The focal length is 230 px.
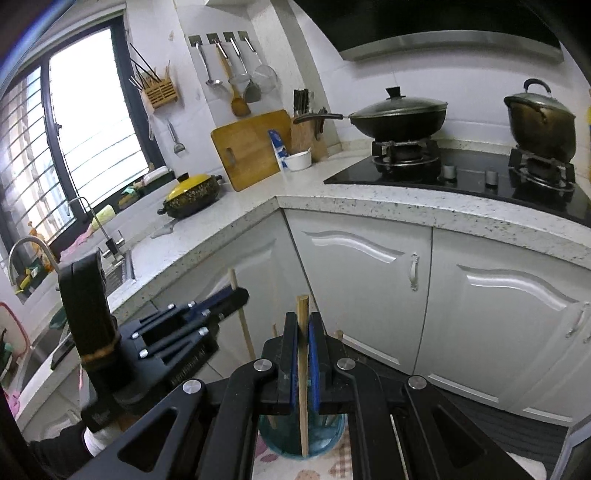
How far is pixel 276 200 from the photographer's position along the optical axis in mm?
645

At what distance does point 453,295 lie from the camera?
0.428m

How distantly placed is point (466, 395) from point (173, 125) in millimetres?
1656

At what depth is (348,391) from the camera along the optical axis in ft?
0.220

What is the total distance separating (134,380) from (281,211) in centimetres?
64.1

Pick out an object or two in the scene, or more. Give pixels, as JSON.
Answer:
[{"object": "sink", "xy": [41, 340]}]

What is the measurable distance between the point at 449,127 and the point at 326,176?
550mm

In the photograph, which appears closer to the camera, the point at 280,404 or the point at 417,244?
the point at 280,404

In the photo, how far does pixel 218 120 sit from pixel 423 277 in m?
0.889

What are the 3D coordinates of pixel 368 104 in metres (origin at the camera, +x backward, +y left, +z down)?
(-0.779, -0.305, -0.682)

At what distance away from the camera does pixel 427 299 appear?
0.493 metres

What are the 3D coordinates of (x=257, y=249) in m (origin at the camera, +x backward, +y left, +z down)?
(-0.672, 0.121, -0.037)

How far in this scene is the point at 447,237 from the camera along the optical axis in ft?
1.213

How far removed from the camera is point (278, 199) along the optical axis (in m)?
0.640

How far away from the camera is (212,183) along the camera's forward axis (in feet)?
2.698

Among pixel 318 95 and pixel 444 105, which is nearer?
pixel 444 105

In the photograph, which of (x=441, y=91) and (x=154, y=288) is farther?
(x=441, y=91)

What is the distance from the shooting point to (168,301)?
0.508 meters
